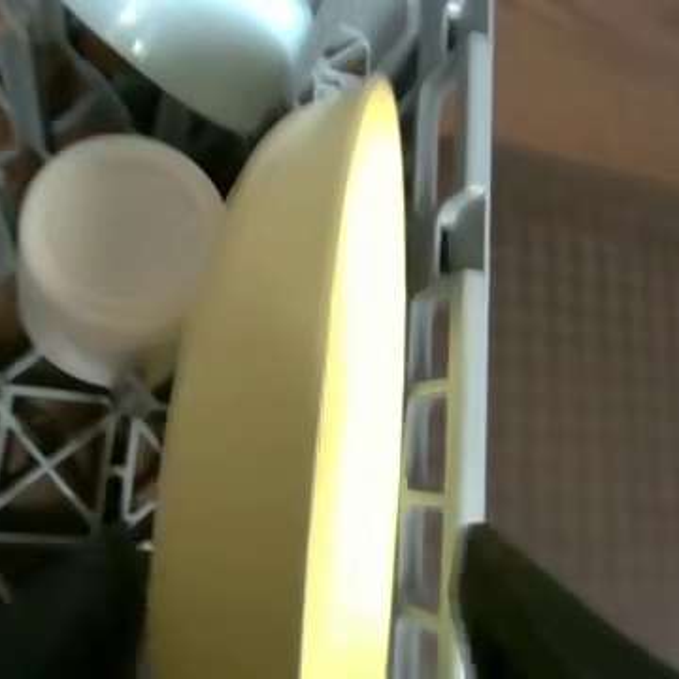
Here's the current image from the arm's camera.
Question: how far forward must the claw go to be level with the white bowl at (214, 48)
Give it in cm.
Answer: 14.1

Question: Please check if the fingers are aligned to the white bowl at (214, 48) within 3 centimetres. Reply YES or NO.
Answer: NO.

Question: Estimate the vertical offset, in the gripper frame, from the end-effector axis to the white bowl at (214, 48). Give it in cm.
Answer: 7.0 up

